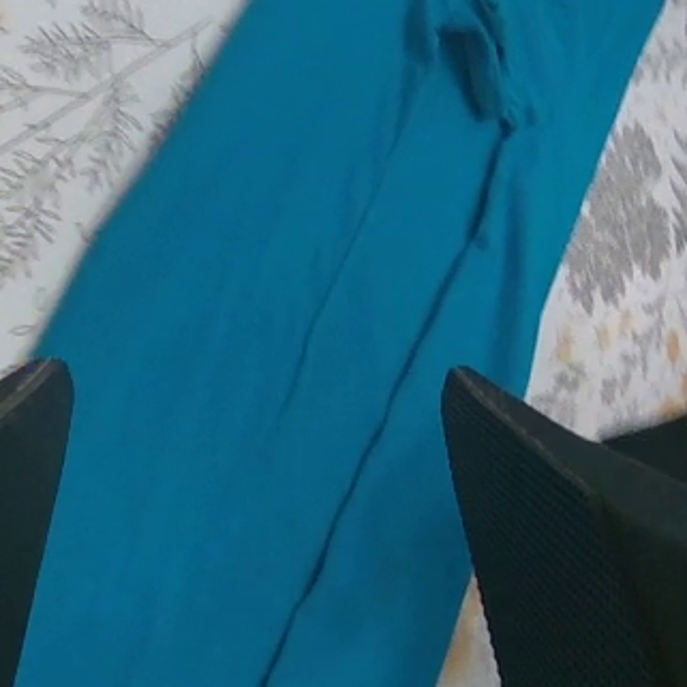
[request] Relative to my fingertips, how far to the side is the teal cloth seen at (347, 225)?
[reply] Right: 0.040 metres
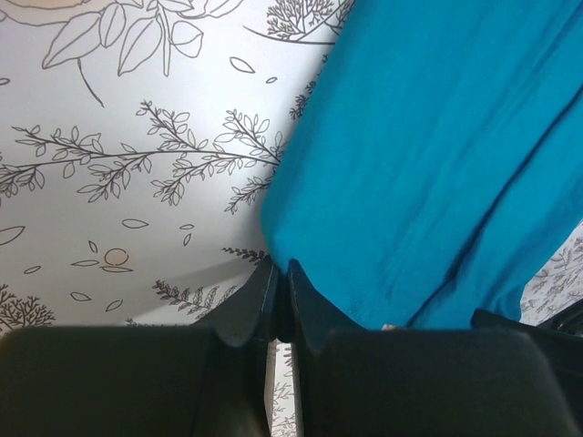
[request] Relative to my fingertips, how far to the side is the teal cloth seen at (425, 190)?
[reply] Right: 0.070 metres
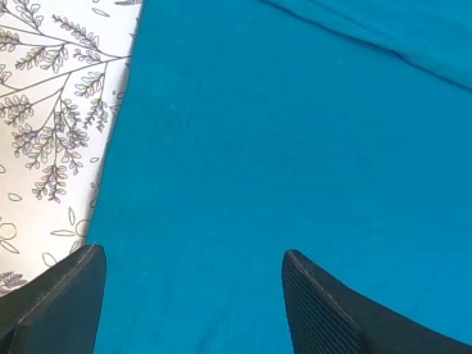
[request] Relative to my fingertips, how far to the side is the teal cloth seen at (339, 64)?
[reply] Right: 0.093 metres
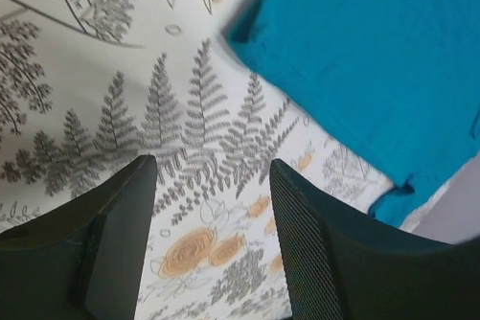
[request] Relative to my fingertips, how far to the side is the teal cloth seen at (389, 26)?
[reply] Right: 0.107 metres
